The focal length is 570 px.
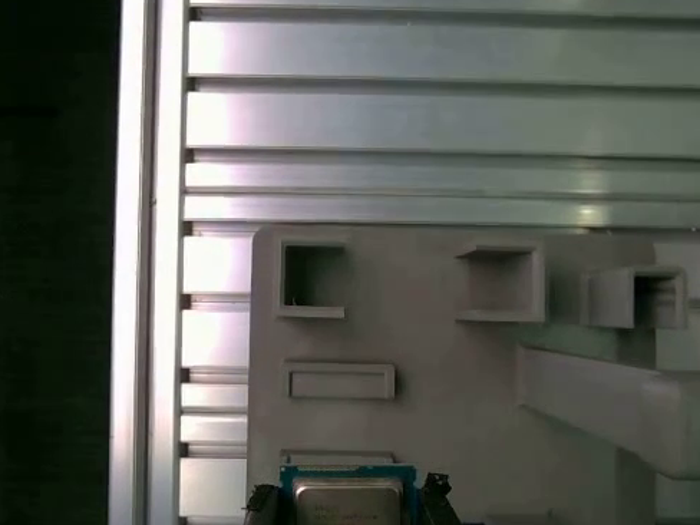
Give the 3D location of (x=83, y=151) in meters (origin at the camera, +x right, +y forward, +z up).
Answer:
(-0.548, 1.143, 0.229)

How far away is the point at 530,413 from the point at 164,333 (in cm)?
20.1

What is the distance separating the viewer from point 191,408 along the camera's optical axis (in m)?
0.303

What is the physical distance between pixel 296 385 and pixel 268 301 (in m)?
0.046

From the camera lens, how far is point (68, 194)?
113.6 centimetres

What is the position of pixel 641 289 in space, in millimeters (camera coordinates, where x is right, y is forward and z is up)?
(148, 297, -14)

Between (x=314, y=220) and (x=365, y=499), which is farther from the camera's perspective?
(x=314, y=220)

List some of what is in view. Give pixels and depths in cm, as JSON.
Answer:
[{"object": "tray", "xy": [431, 366], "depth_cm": 30.4}]

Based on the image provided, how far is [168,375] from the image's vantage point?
0.986 feet

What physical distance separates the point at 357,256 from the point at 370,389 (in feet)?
0.231

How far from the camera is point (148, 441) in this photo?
300 millimetres

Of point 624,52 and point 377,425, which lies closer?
point 377,425

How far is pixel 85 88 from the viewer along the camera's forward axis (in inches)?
45.33

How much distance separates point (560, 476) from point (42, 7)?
130.5cm

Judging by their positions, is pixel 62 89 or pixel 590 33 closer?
pixel 590 33

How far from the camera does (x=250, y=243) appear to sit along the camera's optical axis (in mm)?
308

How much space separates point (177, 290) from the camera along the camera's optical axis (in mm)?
304

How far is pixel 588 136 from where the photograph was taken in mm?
326
